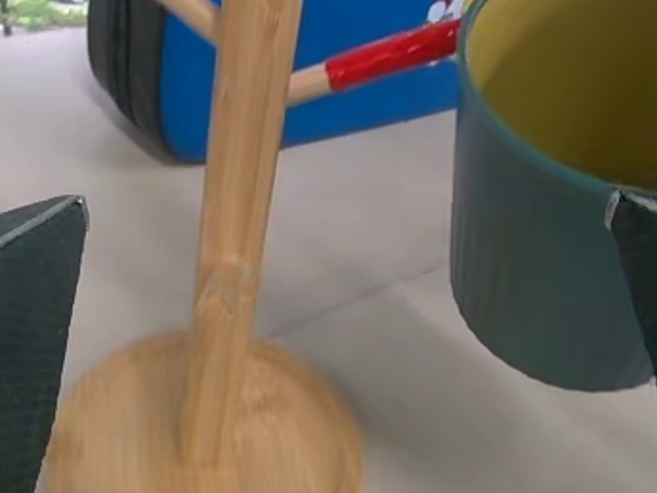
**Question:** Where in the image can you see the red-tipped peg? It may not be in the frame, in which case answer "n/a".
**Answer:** <388, 58>

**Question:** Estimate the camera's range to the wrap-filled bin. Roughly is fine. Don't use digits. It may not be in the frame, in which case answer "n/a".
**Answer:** n/a

